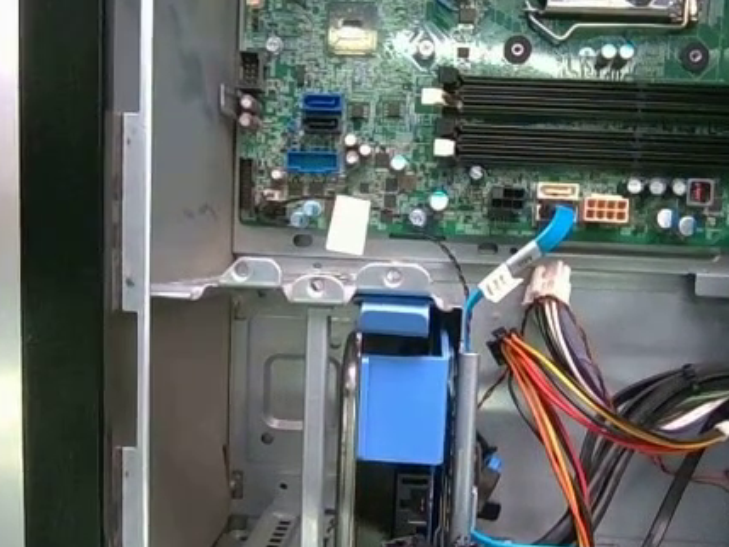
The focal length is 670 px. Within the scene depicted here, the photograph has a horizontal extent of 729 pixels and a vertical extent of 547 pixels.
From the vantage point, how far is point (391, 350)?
0.167 meters

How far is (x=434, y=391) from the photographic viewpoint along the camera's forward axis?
0.542 ft

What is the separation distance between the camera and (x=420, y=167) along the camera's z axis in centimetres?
30.7

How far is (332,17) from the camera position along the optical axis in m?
0.309

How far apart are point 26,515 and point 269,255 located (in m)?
0.180

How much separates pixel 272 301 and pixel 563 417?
147 mm

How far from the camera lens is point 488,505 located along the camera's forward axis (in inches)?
12.77

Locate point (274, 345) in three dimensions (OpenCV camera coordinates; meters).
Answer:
(-0.044, 0.036, 0.331)

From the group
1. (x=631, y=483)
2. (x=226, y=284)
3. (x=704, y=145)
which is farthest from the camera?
(x=631, y=483)

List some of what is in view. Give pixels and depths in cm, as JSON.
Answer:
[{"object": "disk", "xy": [400, 396], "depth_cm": 16.5}, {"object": "motherboard", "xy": [520, 73], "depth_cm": 30.2}]

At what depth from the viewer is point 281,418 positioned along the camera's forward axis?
13.05 inches

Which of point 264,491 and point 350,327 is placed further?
point 264,491

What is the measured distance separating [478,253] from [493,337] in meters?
0.041

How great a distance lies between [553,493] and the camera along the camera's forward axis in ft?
1.056

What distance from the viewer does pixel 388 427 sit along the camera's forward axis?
166mm

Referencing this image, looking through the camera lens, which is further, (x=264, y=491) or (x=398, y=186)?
(x=264, y=491)

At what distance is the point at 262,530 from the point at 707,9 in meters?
0.305

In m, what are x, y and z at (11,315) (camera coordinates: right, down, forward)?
(-0.180, 0.021, 0.344)
